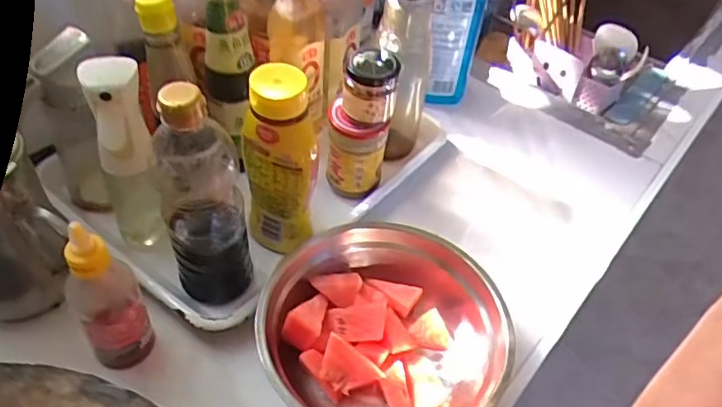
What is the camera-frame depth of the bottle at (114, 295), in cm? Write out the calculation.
Opposite edges: (68, 224), (140, 362)
True size across the view: about 13.6 cm
Size in the image = sqrt((140 - 68)^2 + (362 - 224)^2) = 156 px
Focal length: about 590 px
Distance = focal length * true size / size in the image = 590 * 13.6 / 156 = 51.4 cm
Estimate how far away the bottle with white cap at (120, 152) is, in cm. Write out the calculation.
Opposite edges: (105, 56), (141, 246)
True size across the view: about 19.1 cm
Size in the image = sqrt((141 - 105)^2 + (246 - 56)^2) = 193 px
Distance = focal length * true size / size in the image = 590 * 19.1 / 193 = 58.4 cm
